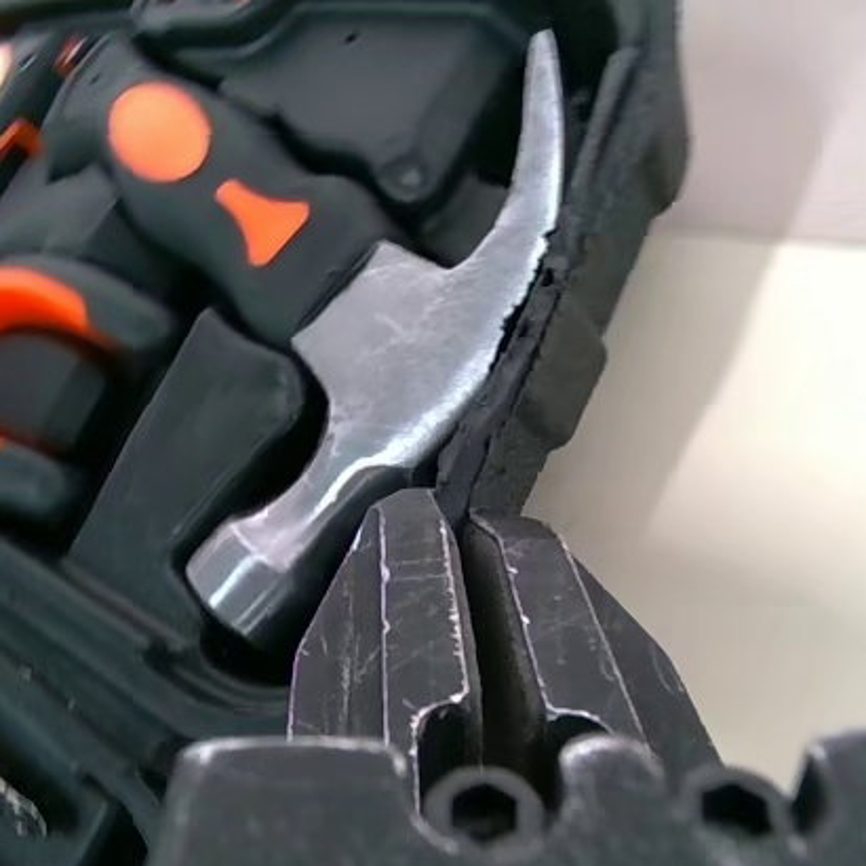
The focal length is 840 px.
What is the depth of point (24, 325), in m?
0.17
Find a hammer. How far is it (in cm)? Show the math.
Position in the image: (392, 401)
Opposite edges: (201, 599), (562, 146)
Size in the image = sqrt((562 - 201)^2 + (599 - 146)^2) = 579 px
Actual size: about 8.0 cm
Depth = focal length * actual size / size in the image = 840 * 8.0 / 579 = 11.6 cm
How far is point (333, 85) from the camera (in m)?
0.15
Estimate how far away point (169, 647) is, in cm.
12.6
